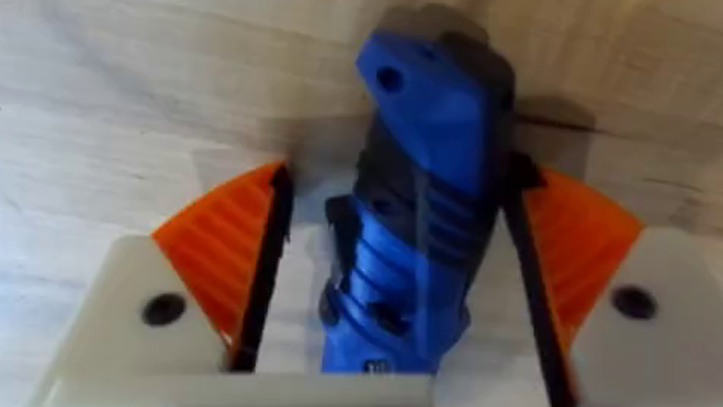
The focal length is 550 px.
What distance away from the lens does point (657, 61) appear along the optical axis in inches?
6.74

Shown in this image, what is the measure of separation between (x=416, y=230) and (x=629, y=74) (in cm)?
8.6

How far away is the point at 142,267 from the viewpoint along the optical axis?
0.472ft

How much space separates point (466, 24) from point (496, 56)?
0.048ft

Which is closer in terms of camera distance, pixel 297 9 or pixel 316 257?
pixel 297 9

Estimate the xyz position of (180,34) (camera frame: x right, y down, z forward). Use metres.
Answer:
(-0.056, -0.053, 0.171)

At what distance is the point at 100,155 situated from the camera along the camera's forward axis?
19.9cm

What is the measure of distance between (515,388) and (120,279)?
8.01 inches

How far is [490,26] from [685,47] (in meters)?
0.06

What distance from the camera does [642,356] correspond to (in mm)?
117

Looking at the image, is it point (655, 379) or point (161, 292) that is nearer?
point (655, 379)

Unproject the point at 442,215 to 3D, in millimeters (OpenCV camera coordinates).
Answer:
(27, 4, 182)

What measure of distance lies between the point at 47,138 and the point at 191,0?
76 mm

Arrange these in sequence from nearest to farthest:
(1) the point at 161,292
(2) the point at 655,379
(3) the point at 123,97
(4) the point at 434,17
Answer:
(2) the point at 655,379 → (1) the point at 161,292 → (4) the point at 434,17 → (3) the point at 123,97

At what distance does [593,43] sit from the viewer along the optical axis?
168mm

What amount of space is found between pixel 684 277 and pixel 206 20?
15.0cm

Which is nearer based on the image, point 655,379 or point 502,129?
point 655,379

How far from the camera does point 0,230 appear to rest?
22.1 cm

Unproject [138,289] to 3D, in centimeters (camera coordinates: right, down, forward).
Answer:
(-5.4, 2.1, 13.7)

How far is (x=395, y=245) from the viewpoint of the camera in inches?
7.24

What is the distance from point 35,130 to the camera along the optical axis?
0.19 metres

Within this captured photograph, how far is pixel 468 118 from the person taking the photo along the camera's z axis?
0.17 metres

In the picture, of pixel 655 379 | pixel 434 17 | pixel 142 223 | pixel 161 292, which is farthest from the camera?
pixel 142 223
